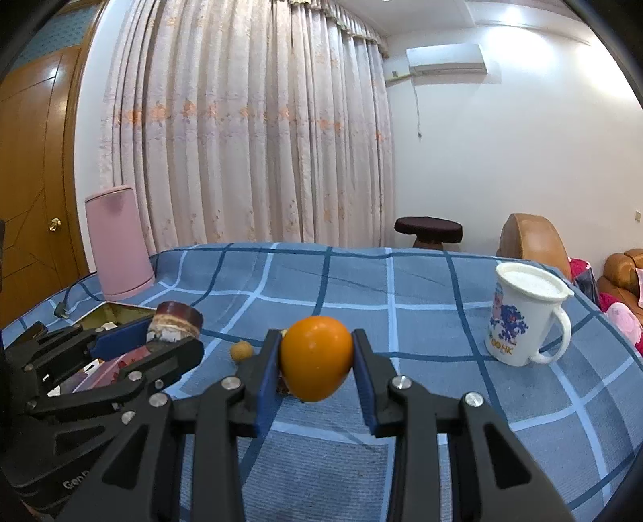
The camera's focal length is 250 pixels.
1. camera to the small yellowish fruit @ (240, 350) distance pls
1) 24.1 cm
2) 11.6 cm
1) 24.1 cm
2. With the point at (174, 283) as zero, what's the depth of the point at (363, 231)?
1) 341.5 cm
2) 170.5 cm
2) 170.5 cm
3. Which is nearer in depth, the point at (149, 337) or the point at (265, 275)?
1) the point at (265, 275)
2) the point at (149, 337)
2) the point at (149, 337)
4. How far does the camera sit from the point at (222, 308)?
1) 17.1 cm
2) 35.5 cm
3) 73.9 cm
2) 35.5 cm
